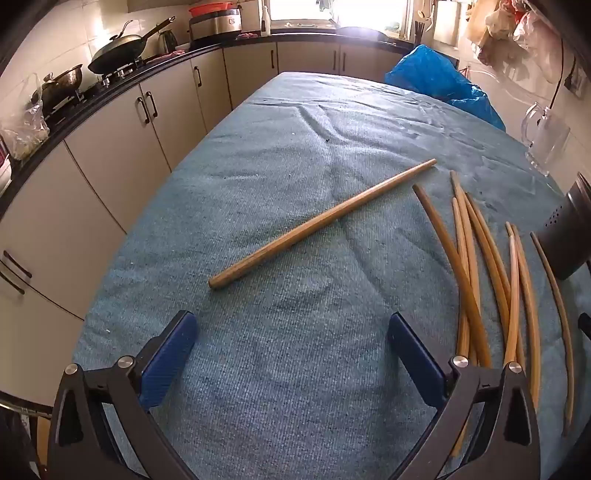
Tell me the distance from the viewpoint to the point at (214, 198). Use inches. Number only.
5.8
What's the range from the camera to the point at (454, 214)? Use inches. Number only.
5.9
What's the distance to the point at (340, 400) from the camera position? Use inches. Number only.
3.2
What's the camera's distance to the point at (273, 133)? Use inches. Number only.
8.0
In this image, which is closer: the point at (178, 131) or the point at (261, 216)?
point at (261, 216)
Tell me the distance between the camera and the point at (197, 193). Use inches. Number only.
6.0
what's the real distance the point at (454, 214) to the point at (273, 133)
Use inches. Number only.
7.1
